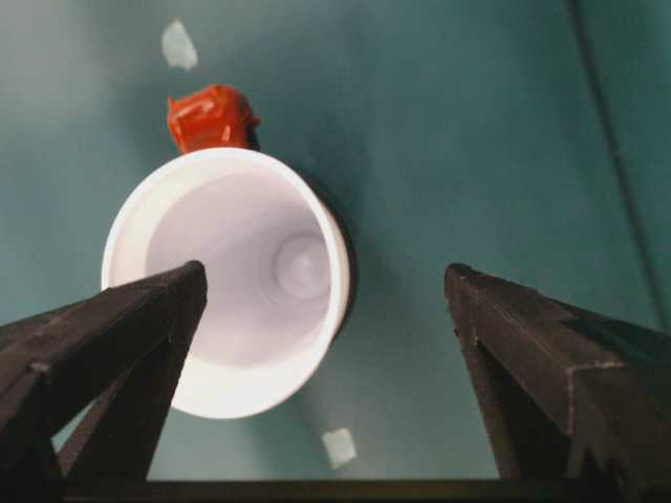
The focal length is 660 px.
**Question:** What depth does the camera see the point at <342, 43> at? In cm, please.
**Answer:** ~27cm

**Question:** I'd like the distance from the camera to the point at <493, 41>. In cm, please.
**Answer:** ~27cm

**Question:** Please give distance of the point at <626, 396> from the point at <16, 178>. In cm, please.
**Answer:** ~28cm

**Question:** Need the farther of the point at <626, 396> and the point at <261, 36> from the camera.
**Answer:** the point at <261, 36>

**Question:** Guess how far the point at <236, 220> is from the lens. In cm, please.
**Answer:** ~24cm

